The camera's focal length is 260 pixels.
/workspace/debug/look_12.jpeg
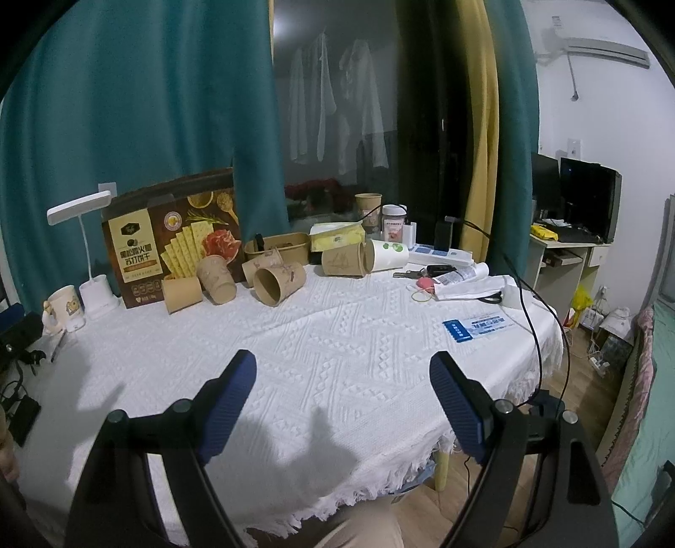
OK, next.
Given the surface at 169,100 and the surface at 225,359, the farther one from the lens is the surface at 169,100.
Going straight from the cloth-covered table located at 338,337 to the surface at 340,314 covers 63 millimetres.
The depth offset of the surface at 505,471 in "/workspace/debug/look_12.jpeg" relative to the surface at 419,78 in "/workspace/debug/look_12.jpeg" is -844 millimetres.
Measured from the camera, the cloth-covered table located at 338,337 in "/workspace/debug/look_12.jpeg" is 375 millimetres away.
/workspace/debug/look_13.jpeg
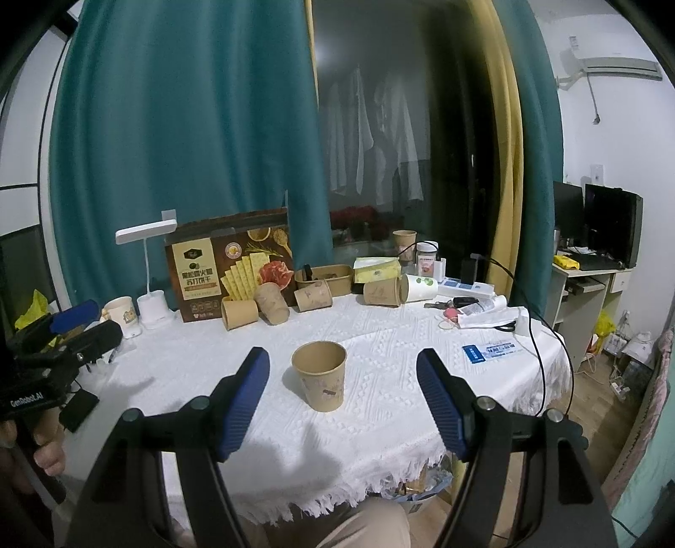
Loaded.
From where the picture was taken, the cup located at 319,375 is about 302 millimetres away.
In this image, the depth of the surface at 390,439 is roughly 283 millimetres.
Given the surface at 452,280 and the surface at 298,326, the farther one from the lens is the surface at 452,280.
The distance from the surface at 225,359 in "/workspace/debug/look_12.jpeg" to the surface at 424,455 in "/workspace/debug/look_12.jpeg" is 294 millimetres.
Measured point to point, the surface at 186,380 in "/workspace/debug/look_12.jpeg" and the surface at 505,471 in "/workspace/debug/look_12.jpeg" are 365 millimetres apart.
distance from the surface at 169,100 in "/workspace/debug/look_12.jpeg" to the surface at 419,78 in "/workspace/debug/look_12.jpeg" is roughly 1053 millimetres
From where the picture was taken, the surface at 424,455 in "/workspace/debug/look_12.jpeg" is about 243 millimetres away.
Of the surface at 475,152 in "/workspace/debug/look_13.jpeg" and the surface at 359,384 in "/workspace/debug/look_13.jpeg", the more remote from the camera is the surface at 475,152 in "/workspace/debug/look_13.jpeg".
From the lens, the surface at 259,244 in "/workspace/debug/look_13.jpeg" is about 608 millimetres away.
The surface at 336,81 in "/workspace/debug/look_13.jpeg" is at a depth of 954 millimetres.
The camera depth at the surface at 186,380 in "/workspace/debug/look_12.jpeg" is 289 millimetres.
